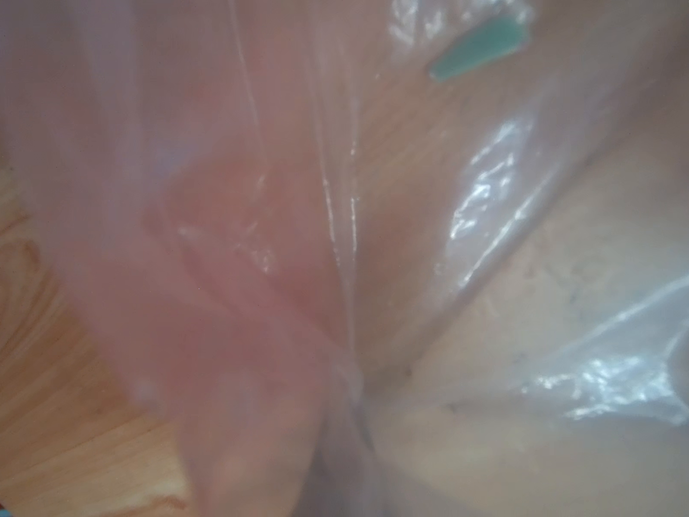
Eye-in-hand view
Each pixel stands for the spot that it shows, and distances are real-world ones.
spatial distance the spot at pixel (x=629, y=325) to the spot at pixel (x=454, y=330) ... 42mm.
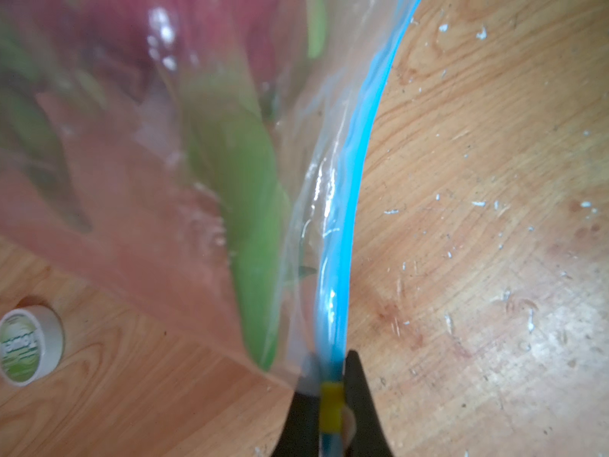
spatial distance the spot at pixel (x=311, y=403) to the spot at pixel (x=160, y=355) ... 131mm.
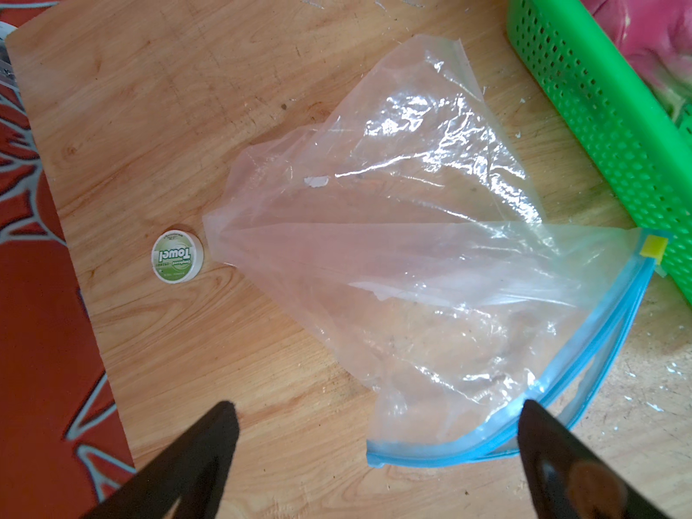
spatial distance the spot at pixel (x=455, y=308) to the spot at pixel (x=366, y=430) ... 122mm.
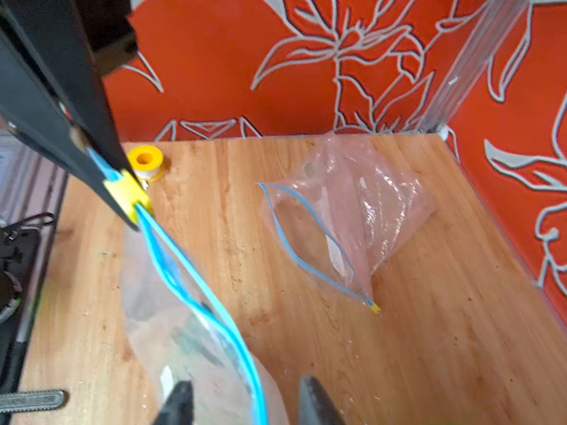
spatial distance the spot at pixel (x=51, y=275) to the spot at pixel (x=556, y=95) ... 771mm.
